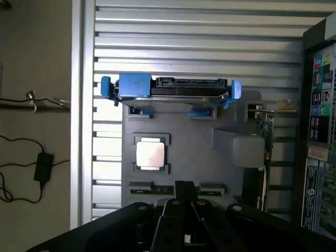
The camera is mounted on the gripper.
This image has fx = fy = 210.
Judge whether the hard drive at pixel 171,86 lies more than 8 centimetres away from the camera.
yes
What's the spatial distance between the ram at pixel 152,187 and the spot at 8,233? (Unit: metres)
1.414 metres
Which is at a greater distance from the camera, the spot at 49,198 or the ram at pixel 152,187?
the spot at 49,198
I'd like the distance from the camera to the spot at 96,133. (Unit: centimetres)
33.8 centimetres
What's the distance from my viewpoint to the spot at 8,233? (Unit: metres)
1.233 metres
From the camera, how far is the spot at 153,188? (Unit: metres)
0.317 metres
